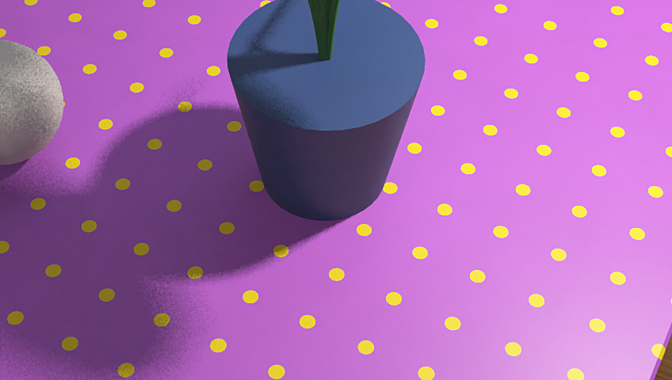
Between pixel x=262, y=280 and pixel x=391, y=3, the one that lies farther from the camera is pixel x=391, y=3.
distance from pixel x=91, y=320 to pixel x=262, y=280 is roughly 8.8cm
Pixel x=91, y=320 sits 60.8cm from the camera.
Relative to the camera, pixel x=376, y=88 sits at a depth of 59.1cm.
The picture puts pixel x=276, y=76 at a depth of 59.5cm.
